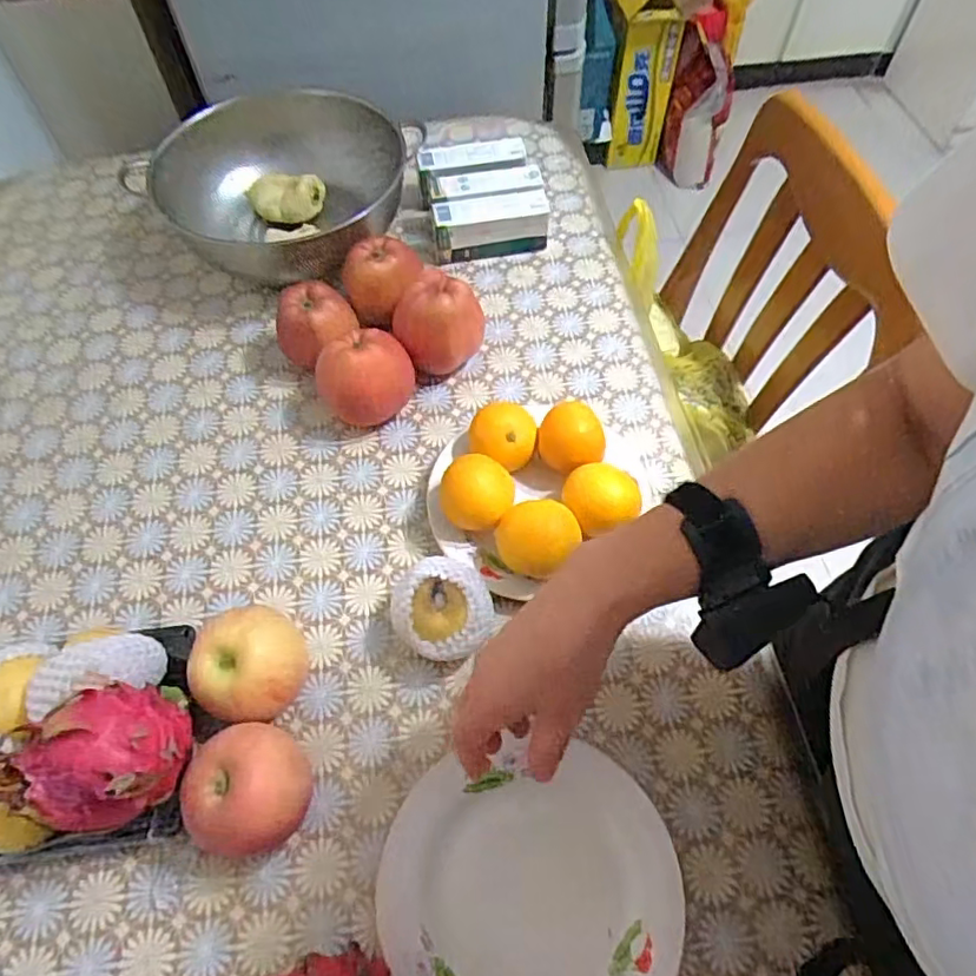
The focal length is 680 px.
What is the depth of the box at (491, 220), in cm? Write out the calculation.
Edge pixels: (433, 229), (550, 213)
True size ≈ 13.7 cm
Size in pixels = √((550 − 433)² + (229 − 213)²) = 118 px
Depth = focal length × true size / size in pixels = 680 × 13.7 / 118 = 78.9 cm
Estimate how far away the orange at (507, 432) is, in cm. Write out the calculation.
Edge pixels: (508, 401), (508, 472)
True size ≈ 6.6 cm
Size in pixels = 472 − 401 = 71 px
Depth = focal length × true size / size in pixels = 680 × 6.6 / 71 = 63.2 cm
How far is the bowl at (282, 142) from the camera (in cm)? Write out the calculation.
Edge pixels: (117, 178), (405, 178)
True size ≈ 33.3 cm
Size in pixels = 405 − 117 = 288 px
Depth = focal length × true size / size in pixels = 680 × 33.3 / 288 = 78.6 cm
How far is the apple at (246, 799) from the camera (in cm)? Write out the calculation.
Edge pixels: (246, 722), (246, 858)
True size ≈ 9.6 cm
Size in pixels = 858 − 722 = 136 px
Depth = focal length × true size / size in pixels = 680 × 9.6 / 136 = 48.0 cm
